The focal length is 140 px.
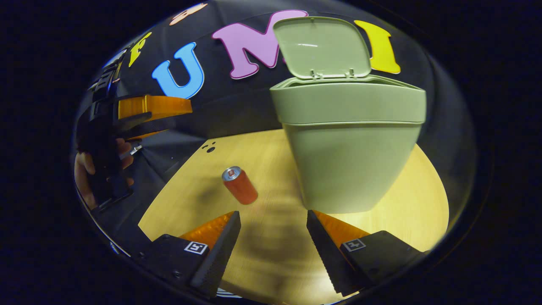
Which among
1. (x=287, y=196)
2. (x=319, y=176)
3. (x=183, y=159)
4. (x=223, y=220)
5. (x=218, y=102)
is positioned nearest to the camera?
(x=223, y=220)

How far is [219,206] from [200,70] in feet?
1.903

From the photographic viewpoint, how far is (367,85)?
81mm

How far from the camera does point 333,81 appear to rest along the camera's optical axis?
222 mm

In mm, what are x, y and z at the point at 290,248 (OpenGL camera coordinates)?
(40, -213, -216)

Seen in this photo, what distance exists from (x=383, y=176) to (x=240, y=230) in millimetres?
323

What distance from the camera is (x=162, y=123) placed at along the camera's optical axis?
0.517m

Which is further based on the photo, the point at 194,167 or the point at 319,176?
the point at 194,167

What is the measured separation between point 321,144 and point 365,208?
0.682ft

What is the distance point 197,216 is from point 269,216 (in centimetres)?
23.4

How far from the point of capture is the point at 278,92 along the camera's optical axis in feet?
0.411

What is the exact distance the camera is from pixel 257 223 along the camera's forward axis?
292mm

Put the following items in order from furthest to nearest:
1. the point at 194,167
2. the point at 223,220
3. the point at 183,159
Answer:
the point at 183,159 > the point at 194,167 > the point at 223,220

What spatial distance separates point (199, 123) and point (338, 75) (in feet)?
2.283

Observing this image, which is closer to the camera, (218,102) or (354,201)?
(354,201)

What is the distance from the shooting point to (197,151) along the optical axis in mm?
760

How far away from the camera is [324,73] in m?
0.225

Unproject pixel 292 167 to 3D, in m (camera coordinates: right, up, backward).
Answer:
(0.066, -0.038, -0.419)

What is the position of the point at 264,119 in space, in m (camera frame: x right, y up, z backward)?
(-0.030, 0.188, -0.593)

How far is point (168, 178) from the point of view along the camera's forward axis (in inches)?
31.42

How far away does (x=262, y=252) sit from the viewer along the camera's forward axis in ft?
0.728

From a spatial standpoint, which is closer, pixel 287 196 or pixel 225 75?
pixel 287 196

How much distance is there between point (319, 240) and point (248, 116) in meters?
0.593
